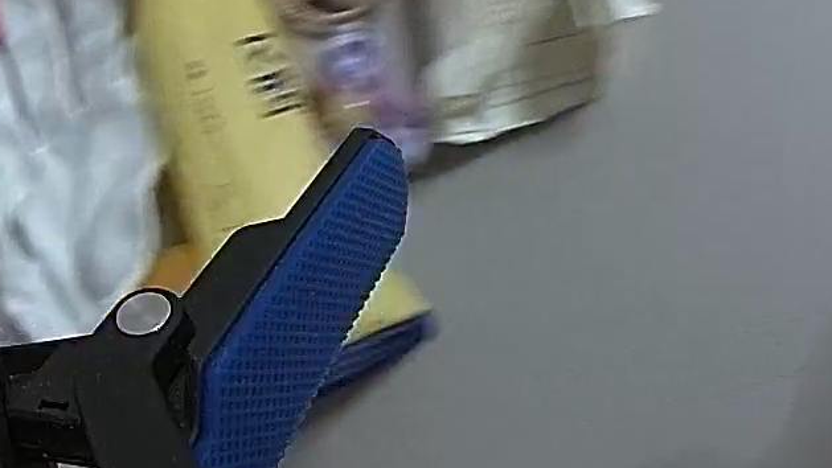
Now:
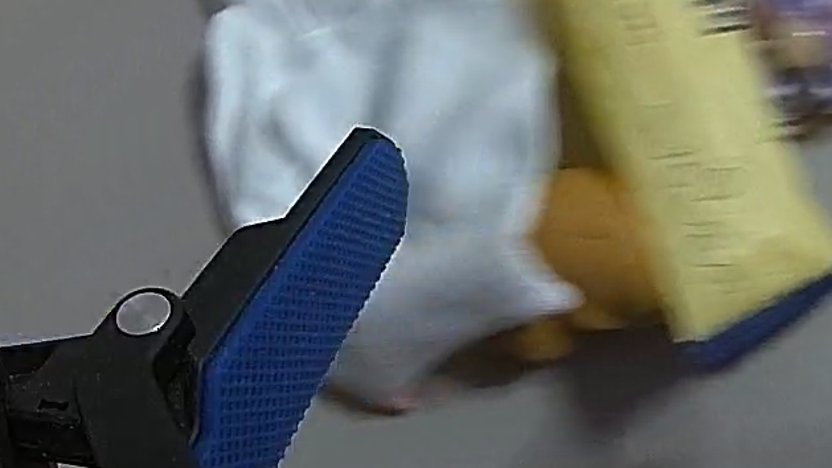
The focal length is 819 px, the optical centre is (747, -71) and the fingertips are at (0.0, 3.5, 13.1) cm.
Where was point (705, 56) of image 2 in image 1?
[265, 136]
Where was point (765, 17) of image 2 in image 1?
[321, 94]
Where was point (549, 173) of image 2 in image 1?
[154, 251]
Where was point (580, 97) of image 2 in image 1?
[174, 183]
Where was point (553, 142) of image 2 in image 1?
[155, 224]
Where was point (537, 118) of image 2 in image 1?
[146, 205]
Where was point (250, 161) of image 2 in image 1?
[6, 261]
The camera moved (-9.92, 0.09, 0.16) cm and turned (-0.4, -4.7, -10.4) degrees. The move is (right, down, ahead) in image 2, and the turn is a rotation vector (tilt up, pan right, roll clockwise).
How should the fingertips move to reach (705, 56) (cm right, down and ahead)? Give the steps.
In image 1: (265, 136)
Lens distortion: too large to triangulate
Depth ~ 17.2 cm
Right of the camera = (x - centre x) * depth / focal length = (705 - 747) * 17.2 / 819 = -0.9 cm
Down from the camera = (y - centre y) * depth / focal length = (56 - (-71)) * 17.2 / 819 = 2.7 cm
From the fingertips = (right, down, depth) - fingertips = (-0.9, 2.7, 17.2) - (0.0, 3.5, 13.1) = (-0.9, -0.8, 4.1) cm
Between the fingers? no
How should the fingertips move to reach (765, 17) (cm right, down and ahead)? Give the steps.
In image 1: (321, 94)
Lens distortion: too large to triangulate
Depth ~ 18.6 cm
Right of the camera = (x - centre x) * depth / focal length = (765 - 747) * 18.6 / 819 = 0.4 cm
Down from the camera = (y - centre y) * depth / focal length = (17 - (-71)) * 18.6 / 819 = 2.0 cm
From the fingertips = (right, down, depth) - fingertips = (0.4, 2.0, 18.6) - (0.0, 3.5, 13.1) = (0.4, -1.5, 5.5) cm
Between the fingers? no
